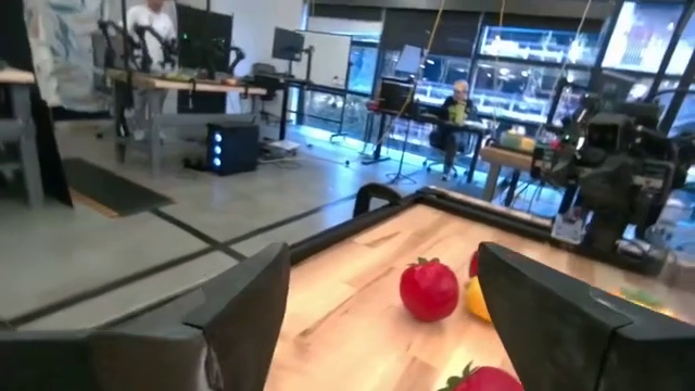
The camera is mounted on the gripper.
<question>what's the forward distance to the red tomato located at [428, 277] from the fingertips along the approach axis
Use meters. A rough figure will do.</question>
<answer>0.23 m.</answer>
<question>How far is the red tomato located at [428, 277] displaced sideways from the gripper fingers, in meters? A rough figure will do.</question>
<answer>Right: 0.07 m.</answer>
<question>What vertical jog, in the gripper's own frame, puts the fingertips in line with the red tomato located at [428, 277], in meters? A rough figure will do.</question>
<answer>Down: 0.15 m.</answer>
